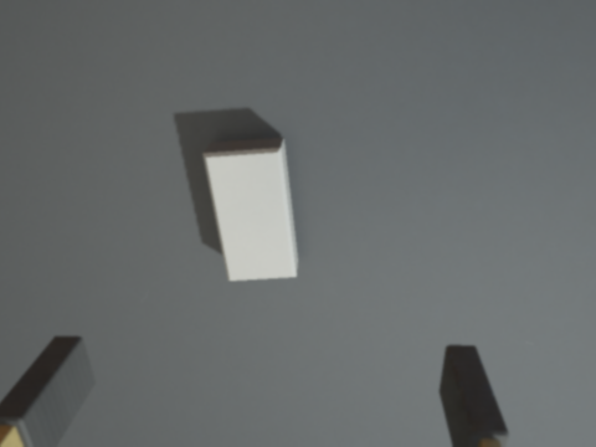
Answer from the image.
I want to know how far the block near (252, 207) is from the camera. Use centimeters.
18.9 centimeters.

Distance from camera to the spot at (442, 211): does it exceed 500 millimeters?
No.

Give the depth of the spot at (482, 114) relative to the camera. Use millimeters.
183 millimeters.

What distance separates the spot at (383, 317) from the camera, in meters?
0.232 meters.

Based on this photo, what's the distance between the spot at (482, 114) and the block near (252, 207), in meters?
0.099 meters.

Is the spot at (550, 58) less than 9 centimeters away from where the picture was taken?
No.

